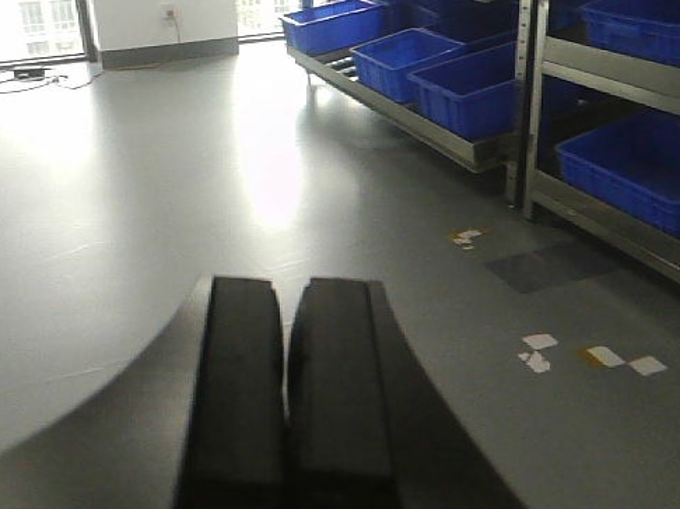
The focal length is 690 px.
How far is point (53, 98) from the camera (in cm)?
378.7
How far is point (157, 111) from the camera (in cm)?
341.6
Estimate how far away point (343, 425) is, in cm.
8.2
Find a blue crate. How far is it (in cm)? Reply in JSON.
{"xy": [434, 49], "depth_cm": 275.0}
